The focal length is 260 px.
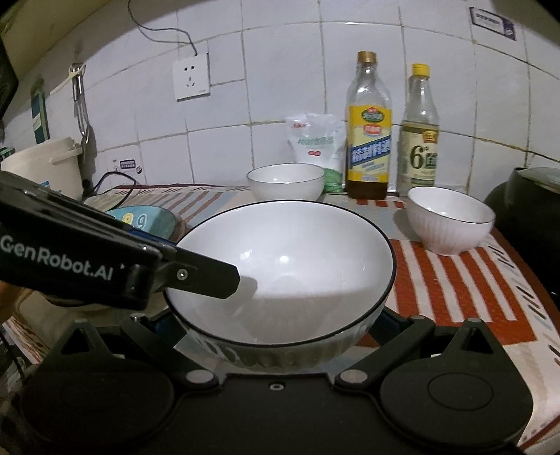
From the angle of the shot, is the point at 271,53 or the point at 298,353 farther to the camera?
the point at 271,53

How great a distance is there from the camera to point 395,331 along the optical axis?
0.091 m

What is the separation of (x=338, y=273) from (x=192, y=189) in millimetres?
467

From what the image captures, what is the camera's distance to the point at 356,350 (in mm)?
169

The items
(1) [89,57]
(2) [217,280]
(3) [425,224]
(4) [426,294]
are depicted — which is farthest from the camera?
(1) [89,57]

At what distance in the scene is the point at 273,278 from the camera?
170 mm

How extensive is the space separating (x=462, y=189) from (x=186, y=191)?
58.9cm

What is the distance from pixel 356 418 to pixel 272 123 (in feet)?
1.666

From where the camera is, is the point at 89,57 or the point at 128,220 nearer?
the point at 128,220

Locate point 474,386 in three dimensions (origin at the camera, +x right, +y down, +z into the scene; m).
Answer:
(0.047, 0.034, 0.041)

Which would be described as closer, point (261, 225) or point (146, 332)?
point (146, 332)

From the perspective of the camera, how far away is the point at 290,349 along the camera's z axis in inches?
3.16

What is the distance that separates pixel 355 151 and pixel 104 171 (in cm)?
68.4

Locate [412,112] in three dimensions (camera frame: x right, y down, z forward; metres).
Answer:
(0.230, -0.218, 0.355)

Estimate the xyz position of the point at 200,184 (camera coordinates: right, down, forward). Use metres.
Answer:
(-0.171, -0.132, 0.566)

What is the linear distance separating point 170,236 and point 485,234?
343 millimetres

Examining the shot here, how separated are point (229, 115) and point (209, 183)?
164mm

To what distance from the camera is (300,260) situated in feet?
0.563

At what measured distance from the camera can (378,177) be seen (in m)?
0.412

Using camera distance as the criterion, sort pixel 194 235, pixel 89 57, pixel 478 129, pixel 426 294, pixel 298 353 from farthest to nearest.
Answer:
pixel 89 57 > pixel 478 129 > pixel 426 294 > pixel 194 235 > pixel 298 353

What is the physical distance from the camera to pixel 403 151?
0.394 m

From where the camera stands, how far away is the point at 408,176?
394 millimetres

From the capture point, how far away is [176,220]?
283mm
